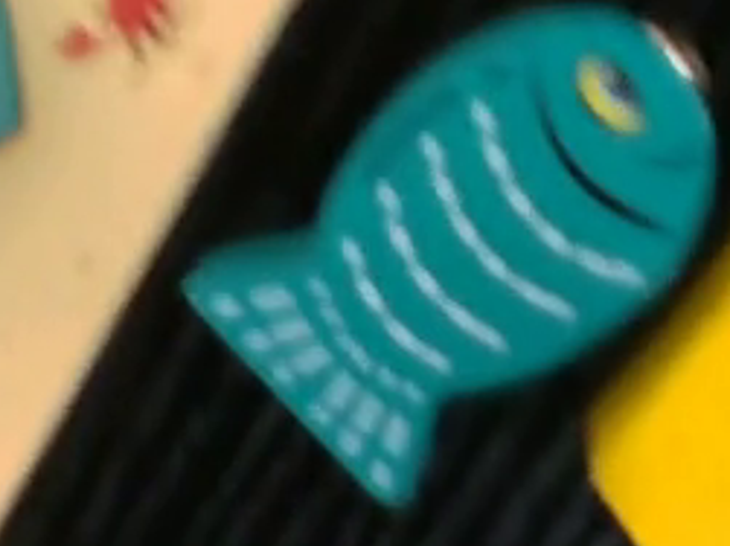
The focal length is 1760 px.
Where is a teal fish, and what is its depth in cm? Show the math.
Position in the image: (522, 198)
Edge pixels: (289, 405), (687, 53)
Span in the image = √((687 - 289)² + (405 - 53)²) = 531 px
Physical span ≈ 4.2 cm
Depth = focal length × physical span / span in the image = 1760 × 4.2 / 531 = 13.9 cm
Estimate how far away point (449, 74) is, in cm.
13.5
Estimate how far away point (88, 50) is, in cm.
13.4
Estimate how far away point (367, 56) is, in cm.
13.9
